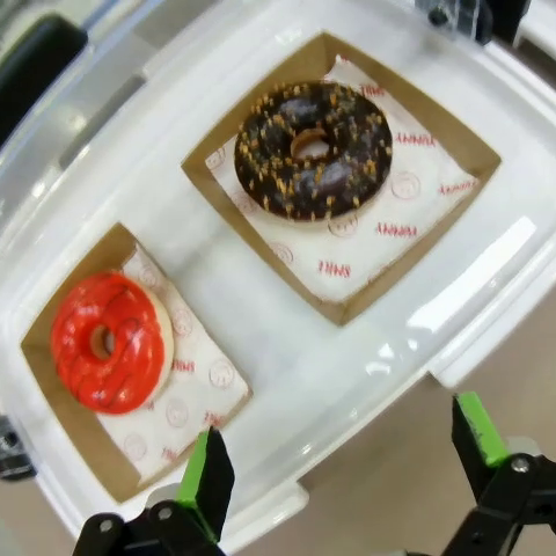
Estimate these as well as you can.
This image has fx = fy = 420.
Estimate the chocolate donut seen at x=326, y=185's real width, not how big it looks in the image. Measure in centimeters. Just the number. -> 9.1
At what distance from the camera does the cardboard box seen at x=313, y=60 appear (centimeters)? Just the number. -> 25.6
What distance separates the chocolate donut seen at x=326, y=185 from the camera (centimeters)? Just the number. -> 22.9
